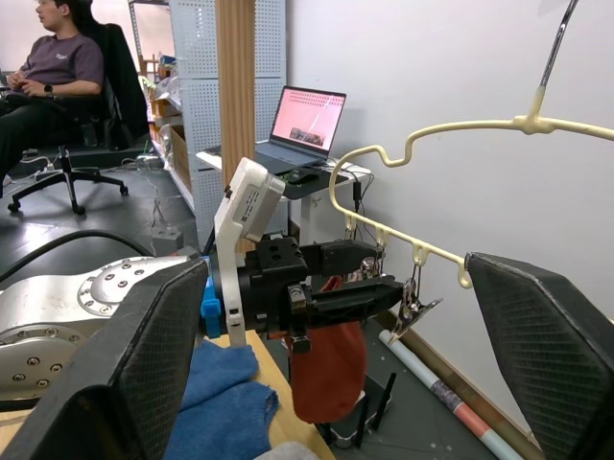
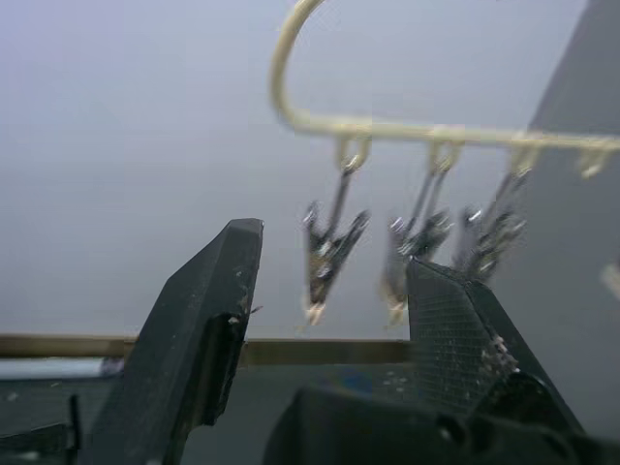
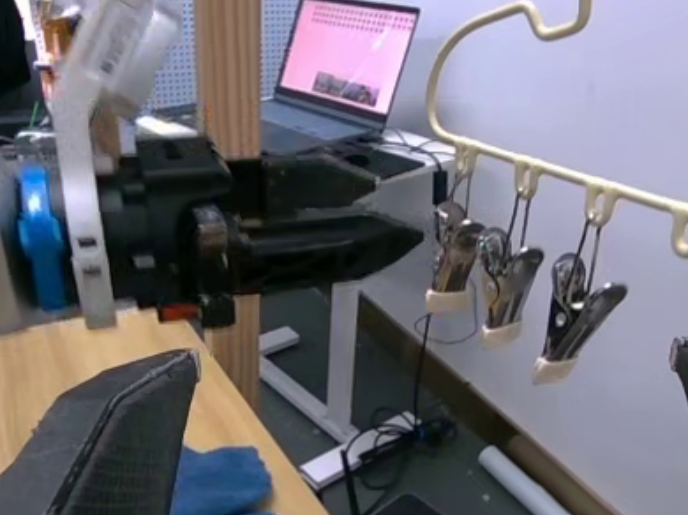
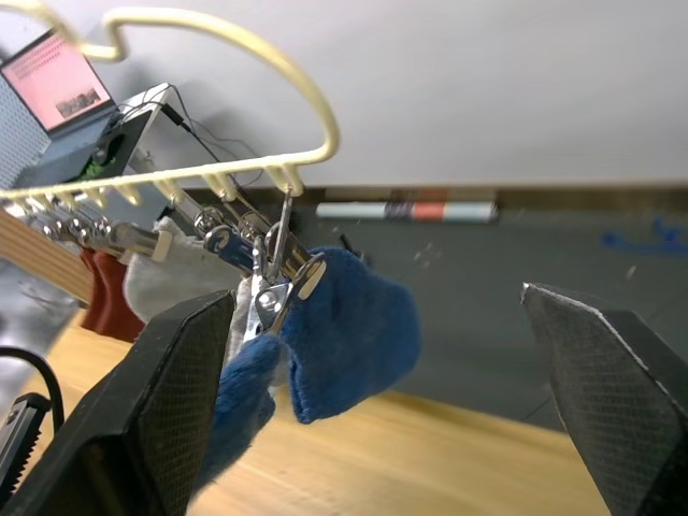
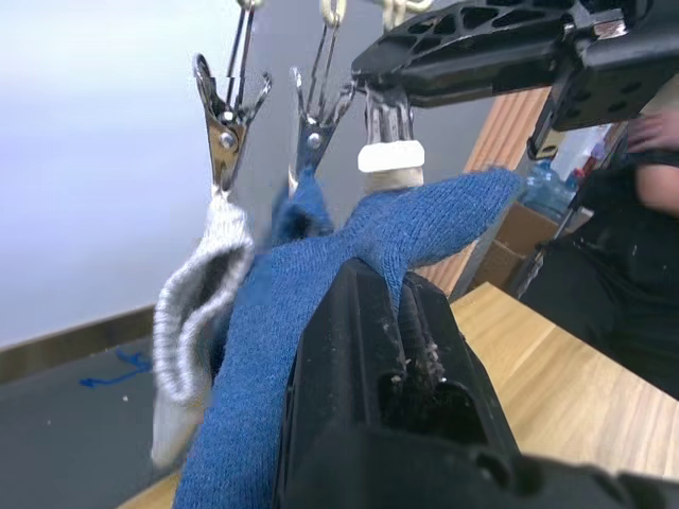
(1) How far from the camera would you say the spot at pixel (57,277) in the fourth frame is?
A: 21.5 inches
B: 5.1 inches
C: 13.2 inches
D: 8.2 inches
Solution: A
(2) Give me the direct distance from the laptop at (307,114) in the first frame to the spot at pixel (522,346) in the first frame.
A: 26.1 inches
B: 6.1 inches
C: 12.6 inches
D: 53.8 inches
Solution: D
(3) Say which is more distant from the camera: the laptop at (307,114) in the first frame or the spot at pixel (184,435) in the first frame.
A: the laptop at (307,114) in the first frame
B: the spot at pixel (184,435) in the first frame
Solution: A
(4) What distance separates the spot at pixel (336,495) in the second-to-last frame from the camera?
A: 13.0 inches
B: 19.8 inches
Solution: A
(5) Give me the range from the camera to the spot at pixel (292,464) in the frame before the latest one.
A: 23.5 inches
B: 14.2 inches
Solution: B
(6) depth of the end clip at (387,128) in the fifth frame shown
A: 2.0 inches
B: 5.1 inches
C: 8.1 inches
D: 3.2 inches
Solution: B
